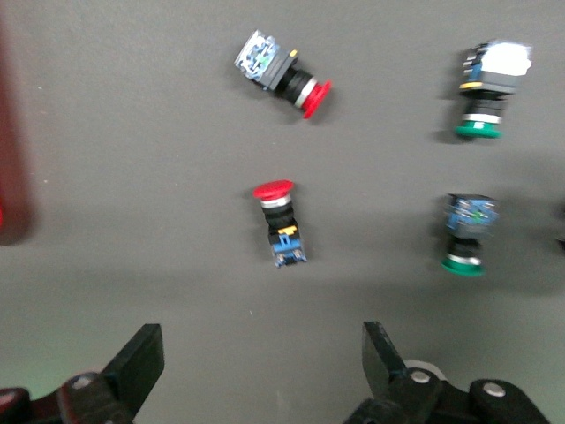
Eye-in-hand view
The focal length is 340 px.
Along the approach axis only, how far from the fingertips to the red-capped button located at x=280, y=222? 15.6 cm more.
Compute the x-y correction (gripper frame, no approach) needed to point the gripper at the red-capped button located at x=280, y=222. Move the gripper 0.5 cm to the right and 4.3 cm up.
